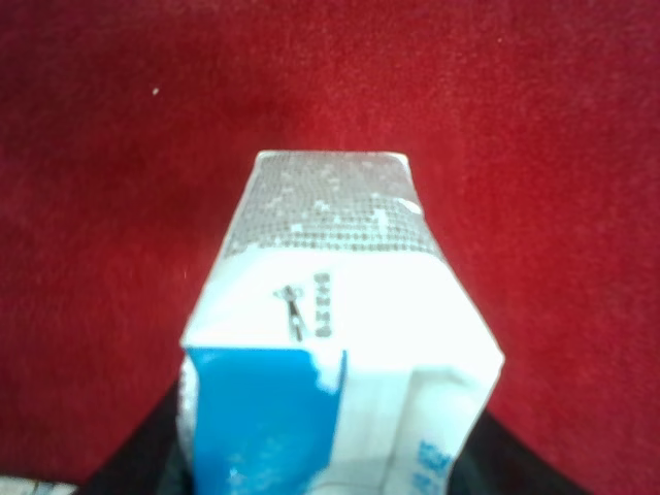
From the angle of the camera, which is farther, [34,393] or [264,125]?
[34,393]

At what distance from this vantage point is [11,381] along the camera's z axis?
0.276m

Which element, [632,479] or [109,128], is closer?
[109,128]

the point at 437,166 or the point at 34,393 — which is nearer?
the point at 437,166

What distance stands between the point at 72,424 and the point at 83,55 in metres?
0.157

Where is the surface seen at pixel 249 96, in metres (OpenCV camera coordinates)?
(-0.033, -0.062, 0.241)

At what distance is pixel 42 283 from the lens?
0.263 m

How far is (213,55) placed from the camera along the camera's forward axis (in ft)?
0.777

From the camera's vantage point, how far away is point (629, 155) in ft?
0.805

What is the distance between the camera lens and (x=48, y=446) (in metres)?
0.285

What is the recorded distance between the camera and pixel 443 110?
242 millimetres

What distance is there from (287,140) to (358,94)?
32 mm

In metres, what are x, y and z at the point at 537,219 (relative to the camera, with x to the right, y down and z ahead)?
(0.080, -0.017, 0.253)

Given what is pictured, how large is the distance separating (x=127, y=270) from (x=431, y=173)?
0.426 ft

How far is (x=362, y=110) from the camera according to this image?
242 mm

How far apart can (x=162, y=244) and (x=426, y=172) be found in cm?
11.0

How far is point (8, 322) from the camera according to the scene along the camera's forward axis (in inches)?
10.57

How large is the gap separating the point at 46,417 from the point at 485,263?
0.201m

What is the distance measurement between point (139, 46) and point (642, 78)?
18.7 centimetres

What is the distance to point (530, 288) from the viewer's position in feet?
0.858

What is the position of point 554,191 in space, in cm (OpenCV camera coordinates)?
(8.5, -2.7, 25.0)
